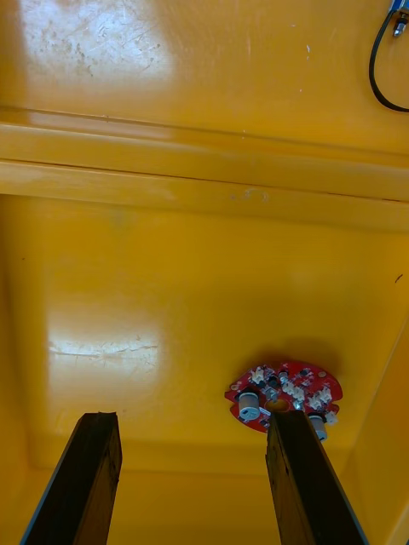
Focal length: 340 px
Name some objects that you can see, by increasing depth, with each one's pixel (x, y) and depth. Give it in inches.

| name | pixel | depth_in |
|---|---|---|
| black cable | [378, 94] | 7.7 |
| red circuit board | [308, 387] | 10.4 |

